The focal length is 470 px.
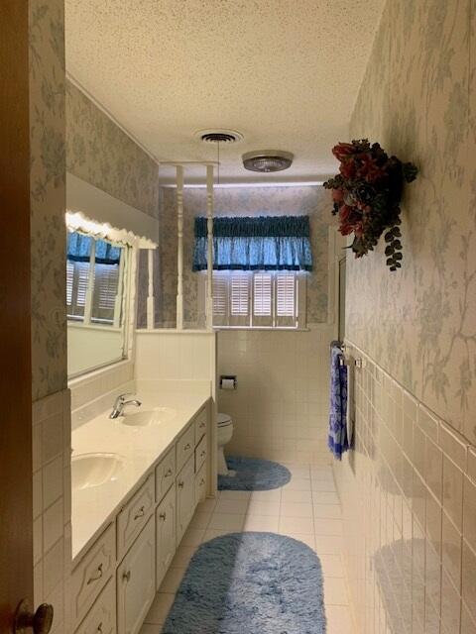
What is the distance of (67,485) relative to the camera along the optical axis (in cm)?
117

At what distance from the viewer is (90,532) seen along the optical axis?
1382 mm

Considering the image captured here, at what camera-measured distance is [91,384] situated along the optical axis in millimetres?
2670

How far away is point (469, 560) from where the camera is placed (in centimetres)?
78

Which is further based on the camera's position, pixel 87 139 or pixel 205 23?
pixel 87 139

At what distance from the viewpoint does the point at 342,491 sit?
2.94 meters

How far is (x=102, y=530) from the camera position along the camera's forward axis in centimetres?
146

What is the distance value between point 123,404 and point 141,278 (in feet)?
4.10

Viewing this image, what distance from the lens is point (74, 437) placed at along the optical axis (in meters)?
2.29

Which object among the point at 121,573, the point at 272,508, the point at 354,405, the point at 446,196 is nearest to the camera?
the point at 446,196

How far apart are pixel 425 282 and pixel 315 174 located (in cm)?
308

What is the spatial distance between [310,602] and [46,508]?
1748mm

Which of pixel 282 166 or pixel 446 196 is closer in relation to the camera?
pixel 446 196

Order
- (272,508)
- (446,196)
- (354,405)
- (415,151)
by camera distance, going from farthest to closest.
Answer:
(272,508), (354,405), (415,151), (446,196)

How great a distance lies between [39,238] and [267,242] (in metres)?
3.21

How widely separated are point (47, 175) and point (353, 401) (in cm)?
171

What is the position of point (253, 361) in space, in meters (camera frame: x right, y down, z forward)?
(0.14, 0.40, 4.22)

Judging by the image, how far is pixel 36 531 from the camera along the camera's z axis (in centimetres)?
100

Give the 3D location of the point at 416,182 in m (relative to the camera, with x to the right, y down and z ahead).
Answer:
(0.46, -0.35, 1.21)

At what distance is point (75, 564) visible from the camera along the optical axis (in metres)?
1.28

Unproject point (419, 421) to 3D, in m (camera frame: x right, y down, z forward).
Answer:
(0.42, 0.24, 1.08)

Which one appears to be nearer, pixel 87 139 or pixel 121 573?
pixel 121 573

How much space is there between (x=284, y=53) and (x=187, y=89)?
0.56 meters
